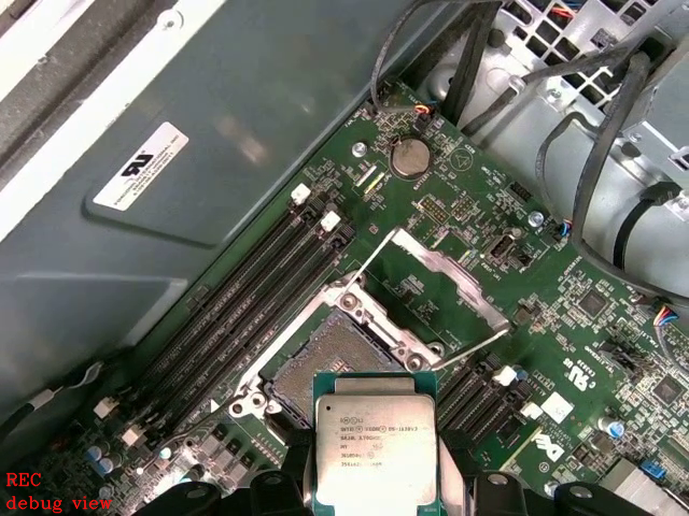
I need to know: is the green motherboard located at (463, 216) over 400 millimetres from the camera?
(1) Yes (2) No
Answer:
2
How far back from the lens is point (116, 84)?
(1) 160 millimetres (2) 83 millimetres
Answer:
2
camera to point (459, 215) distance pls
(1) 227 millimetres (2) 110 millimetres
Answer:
1
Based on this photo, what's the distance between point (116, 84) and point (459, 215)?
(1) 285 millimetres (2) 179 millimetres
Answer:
2
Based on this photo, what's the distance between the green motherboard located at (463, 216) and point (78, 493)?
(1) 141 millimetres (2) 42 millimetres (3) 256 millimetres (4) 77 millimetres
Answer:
3
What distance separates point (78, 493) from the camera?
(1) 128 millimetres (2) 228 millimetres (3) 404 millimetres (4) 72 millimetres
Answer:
2
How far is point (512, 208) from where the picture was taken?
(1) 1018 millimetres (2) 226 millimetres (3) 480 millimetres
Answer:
2
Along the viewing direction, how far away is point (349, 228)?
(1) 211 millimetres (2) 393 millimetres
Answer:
1
